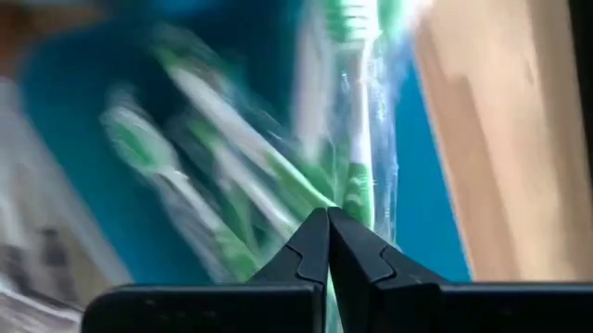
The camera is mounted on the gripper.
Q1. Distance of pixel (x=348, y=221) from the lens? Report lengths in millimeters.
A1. 91

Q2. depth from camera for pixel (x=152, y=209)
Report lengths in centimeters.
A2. 13.0

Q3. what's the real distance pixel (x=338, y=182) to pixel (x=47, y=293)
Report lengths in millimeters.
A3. 142

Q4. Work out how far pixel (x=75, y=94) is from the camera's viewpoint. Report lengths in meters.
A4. 0.120

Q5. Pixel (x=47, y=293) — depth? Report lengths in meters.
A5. 0.136

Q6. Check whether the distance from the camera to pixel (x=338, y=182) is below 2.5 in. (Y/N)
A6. N

